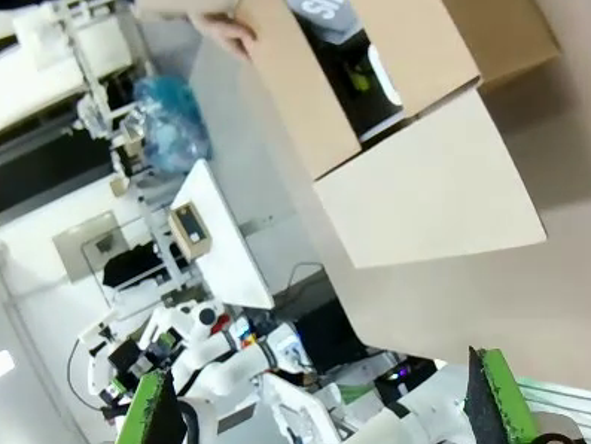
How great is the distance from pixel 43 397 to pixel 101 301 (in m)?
1.187

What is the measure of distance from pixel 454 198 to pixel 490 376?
1.114 ft

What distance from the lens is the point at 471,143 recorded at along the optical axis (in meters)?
0.394

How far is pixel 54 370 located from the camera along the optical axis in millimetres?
4855

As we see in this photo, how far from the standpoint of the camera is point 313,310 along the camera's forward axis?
1972 mm

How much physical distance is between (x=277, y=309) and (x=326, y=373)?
0.321m

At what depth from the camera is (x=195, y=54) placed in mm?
3571

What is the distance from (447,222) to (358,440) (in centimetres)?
52.7

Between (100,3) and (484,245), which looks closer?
(484,245)

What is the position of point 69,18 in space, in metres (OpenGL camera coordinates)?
(-2.033, 1.851, -4.377)

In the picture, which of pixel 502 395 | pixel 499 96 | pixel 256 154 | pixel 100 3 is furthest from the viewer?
pixel 100 3

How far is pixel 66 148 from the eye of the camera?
5.070 meters

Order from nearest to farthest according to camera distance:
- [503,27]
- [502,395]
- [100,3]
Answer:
[502,395] → [503,27] → [100,3]

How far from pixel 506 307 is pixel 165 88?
366.7cm

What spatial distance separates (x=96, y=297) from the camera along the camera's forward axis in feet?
16.692

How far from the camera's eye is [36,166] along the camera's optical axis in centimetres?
495.0

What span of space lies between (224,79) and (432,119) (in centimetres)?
306.3

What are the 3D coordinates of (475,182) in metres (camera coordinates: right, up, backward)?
(0.141, 0.032, -0.408)

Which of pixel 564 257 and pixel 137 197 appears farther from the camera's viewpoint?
pixel 137 197

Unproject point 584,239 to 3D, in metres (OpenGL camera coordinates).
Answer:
(0.268, -0.013, -0.455)

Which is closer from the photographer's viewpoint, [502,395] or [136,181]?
[502,395]

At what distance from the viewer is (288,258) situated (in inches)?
131.46

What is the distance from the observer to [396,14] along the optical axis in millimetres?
398
